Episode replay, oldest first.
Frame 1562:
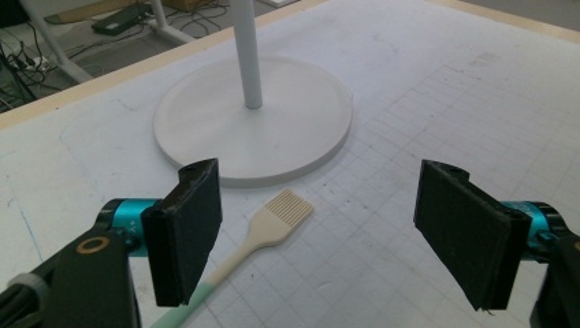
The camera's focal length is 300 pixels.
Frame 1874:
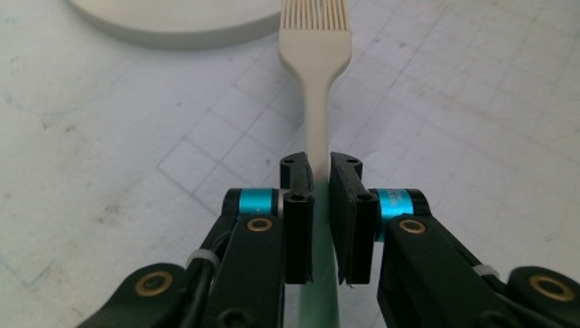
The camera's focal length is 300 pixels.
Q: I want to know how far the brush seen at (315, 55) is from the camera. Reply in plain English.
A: It's about 110 mm away.
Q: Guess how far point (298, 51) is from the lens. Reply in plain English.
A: Point (298, 51) sits about 111 mm away.
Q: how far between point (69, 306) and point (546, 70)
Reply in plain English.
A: Close to 257 mm.
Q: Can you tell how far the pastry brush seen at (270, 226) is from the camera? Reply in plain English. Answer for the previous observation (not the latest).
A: 225 mm.
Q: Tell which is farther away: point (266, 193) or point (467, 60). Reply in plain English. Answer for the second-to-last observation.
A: Point (467, 60) is more distant.
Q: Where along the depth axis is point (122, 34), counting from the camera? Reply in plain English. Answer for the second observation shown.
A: Estimated at 169 mm.
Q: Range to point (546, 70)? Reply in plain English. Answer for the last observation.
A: It's roughly 160 mm from the lens.
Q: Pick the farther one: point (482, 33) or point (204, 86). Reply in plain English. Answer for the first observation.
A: Point (482, 33) is farther.
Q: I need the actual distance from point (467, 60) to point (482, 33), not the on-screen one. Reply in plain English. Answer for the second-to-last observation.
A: Roughly 101 mm in a straight line.
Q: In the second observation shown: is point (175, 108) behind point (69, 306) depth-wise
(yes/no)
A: yes
